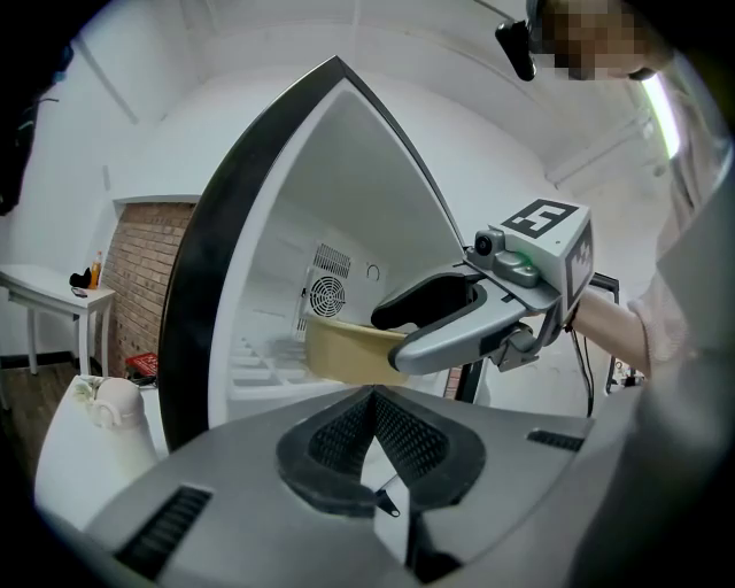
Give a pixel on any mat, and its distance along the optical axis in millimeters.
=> No mat visible.
